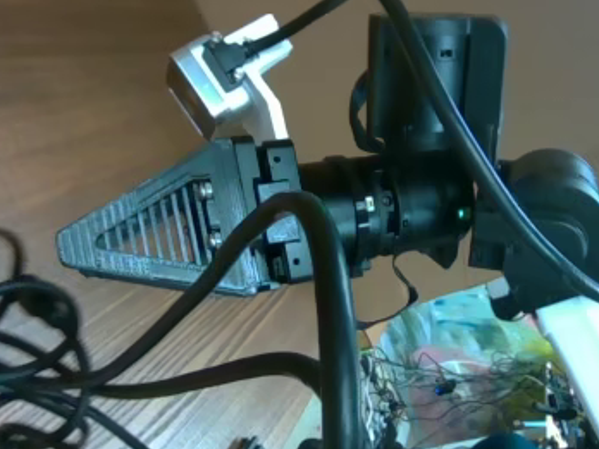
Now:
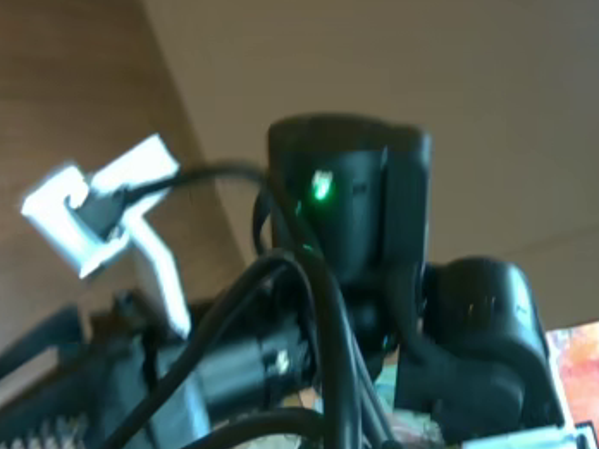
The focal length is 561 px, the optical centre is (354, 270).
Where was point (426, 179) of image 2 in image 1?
moved
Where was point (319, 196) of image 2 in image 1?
moved
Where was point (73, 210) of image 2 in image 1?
moved
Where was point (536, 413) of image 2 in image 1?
moved
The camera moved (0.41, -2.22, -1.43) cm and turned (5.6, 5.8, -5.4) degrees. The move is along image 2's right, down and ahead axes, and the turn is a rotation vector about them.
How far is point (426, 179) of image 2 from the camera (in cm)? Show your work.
Same point in image 1: it moved, so can't triangulate
Depth by eye: about 22.1 cm
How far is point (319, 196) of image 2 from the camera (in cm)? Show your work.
Same point in image 1: it moved, so can't triangulate
Depth by eye: about 21.9 cm
